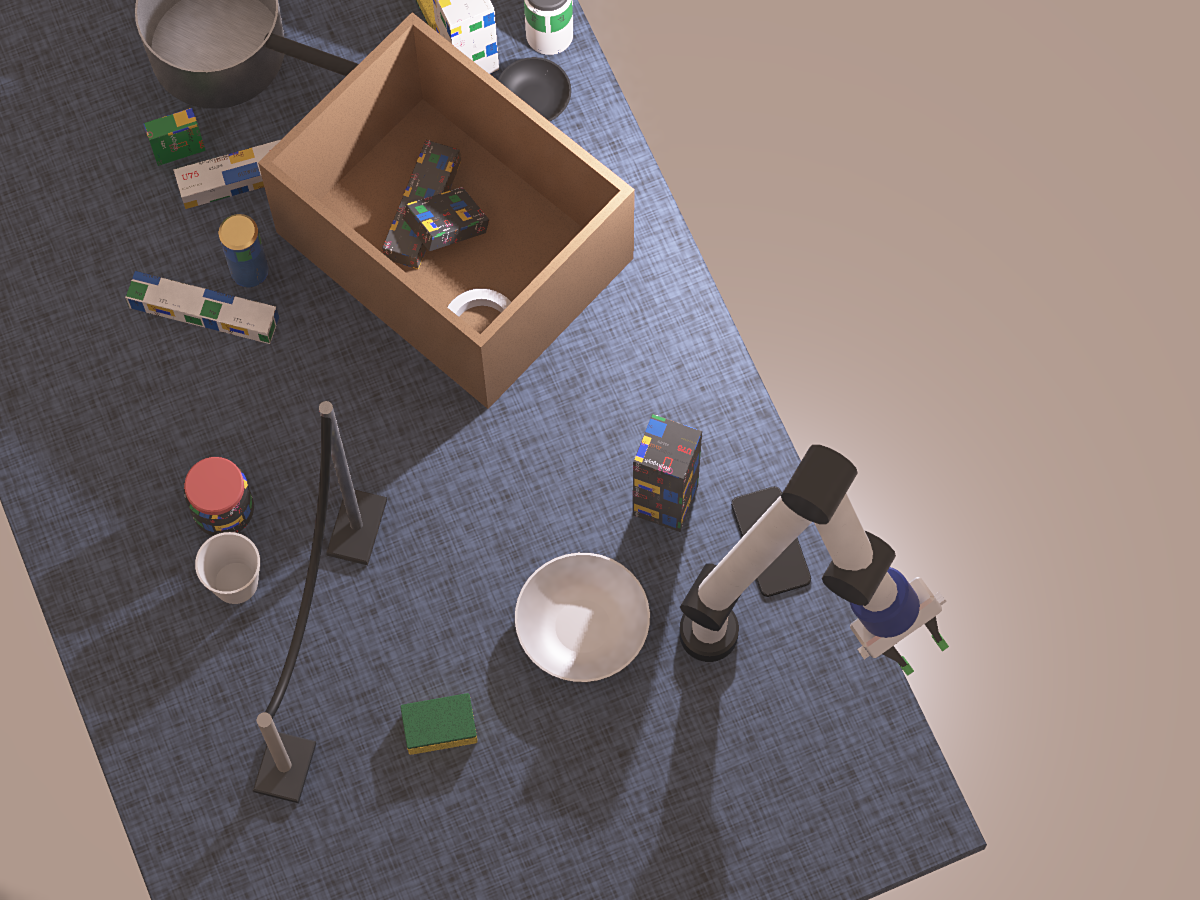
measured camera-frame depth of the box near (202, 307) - 13 feet
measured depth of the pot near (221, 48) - 13 feet
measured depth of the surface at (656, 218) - 13 feet
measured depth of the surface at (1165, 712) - 15 feet
